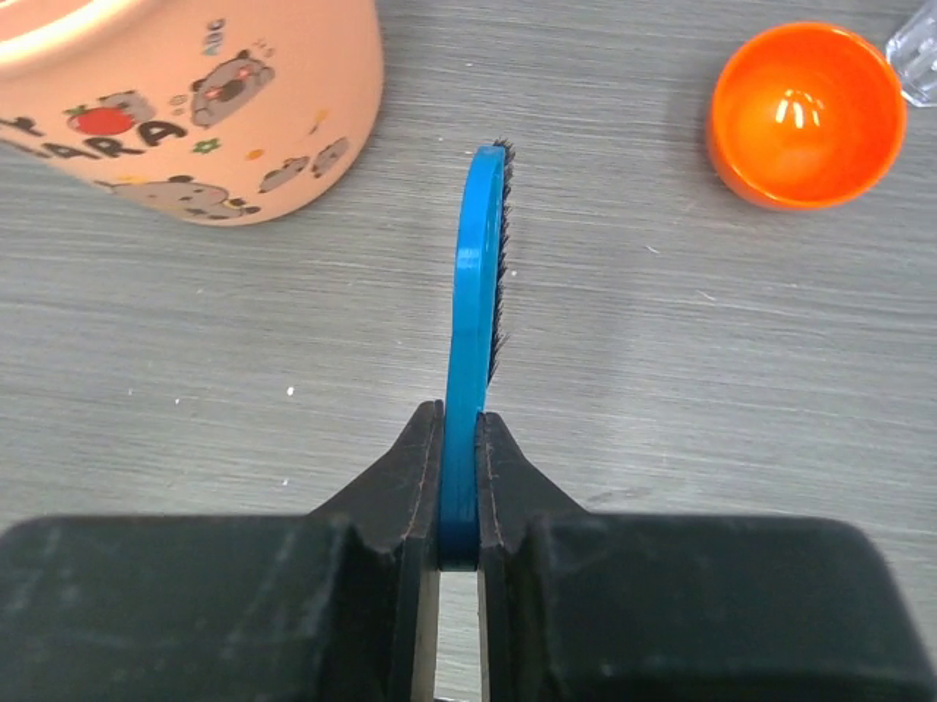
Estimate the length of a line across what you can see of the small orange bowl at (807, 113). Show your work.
True size ≈ 11.4 cm
Edges: (709, 116), (905, 116)
Size in pixels = 905 − 709 = 196 px
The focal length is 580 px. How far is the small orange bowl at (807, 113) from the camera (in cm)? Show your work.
Depth = focal length × true size / size in pixels = 580 × 11.4 / 196 = 33.7 cm
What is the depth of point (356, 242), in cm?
39.7
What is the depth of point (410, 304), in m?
0.393
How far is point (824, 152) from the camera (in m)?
0.362
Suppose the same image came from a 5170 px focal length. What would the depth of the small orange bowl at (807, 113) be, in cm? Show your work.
Depth = focal length × true size / size in pixels = 5170 × 11.4 / 196 = 300.7 cm
